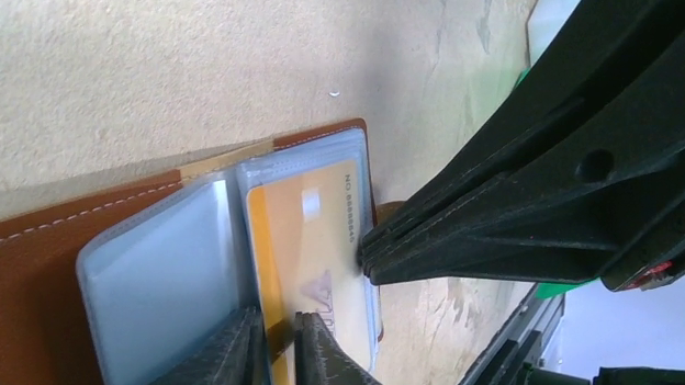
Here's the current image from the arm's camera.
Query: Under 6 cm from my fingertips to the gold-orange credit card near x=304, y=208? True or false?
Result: true
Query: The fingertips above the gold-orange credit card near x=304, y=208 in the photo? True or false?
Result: false
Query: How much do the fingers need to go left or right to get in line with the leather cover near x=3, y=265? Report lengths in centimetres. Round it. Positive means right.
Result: -5
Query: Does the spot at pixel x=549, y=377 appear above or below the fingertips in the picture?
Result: below
